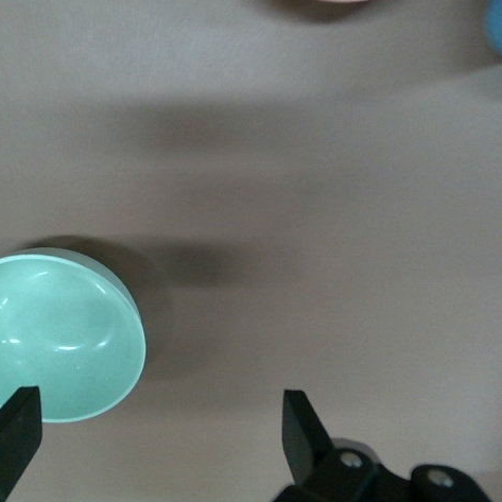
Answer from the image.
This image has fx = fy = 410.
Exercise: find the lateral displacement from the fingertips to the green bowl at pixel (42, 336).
Probably 0.106 m to the left.
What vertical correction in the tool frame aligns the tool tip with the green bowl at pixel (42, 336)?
Go 0.028 m down.
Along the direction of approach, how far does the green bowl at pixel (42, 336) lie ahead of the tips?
About 0.158 m, forward only.
